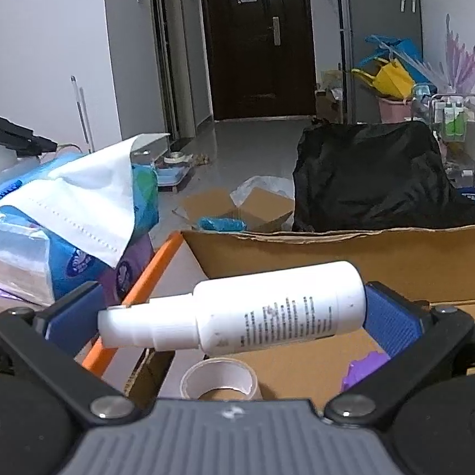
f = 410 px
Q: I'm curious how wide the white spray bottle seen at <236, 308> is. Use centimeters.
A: around 2.7 cm
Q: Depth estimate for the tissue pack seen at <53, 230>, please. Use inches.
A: around 9.1 in
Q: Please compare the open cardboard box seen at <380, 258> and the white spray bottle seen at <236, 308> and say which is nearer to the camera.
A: the white spray bottle
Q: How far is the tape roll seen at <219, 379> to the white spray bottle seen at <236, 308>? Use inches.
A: around 4.7 in
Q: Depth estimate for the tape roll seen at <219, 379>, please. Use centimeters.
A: around 22.7 cm
